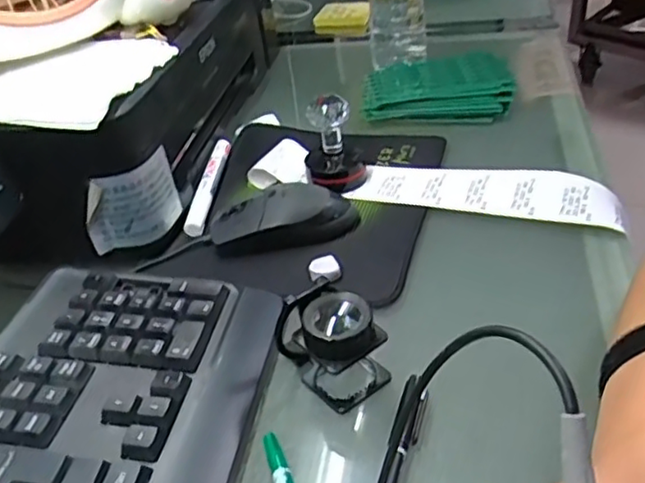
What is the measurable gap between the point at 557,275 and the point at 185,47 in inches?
14.20

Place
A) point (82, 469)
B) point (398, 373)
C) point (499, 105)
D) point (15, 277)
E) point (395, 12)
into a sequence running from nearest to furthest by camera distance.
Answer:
point (82, 469), point (398, 373), point (15, 277), point (499, 105), point (395, 12)

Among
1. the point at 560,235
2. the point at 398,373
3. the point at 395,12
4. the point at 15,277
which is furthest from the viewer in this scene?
the point at 395,12

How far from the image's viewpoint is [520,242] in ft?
1.532

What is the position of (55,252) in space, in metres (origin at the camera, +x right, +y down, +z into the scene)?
(-0.207, 0.009, 0.501)

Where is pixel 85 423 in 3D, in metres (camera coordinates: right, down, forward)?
(-0.125, 0.096, 0.336)

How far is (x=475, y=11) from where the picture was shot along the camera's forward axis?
3.161 ft

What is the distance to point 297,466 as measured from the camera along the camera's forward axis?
0.329 meters

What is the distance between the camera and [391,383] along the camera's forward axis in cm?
37.2

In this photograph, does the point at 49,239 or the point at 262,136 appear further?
the point at 262,136

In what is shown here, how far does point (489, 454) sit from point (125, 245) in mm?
313

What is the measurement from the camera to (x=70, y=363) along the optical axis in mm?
364

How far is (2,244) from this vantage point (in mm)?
509

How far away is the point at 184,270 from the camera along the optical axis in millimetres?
485

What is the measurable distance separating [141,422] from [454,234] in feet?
0.890

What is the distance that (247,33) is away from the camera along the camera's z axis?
0.713m

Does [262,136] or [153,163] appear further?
[262,136]

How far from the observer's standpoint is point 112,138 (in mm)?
451

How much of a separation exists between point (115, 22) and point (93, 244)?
0.188 metres

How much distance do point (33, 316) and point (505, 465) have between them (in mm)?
295

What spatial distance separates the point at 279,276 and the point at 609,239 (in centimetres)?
23.9

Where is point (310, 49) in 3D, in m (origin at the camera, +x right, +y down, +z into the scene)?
(-0.016, -0.271, 0.915)

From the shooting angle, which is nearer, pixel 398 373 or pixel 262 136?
pixel 398 373
